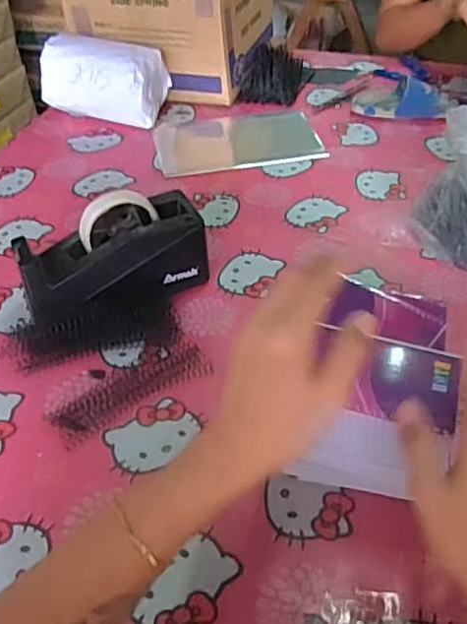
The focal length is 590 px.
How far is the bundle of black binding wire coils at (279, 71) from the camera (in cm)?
110.1
